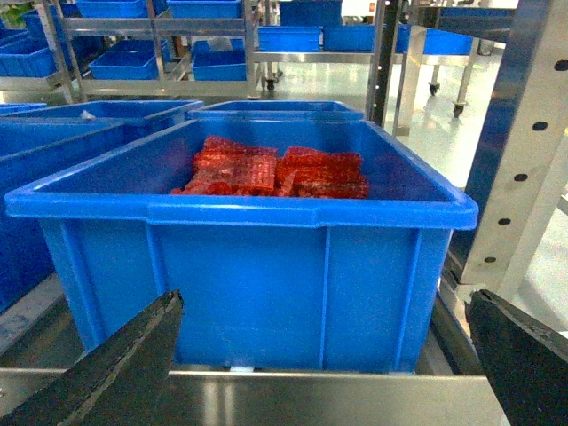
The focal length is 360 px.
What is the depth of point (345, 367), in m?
0.323
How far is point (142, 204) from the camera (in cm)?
25.3
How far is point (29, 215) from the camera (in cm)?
26.1
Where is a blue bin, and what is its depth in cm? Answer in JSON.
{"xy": [290, 283], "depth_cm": 28.1}
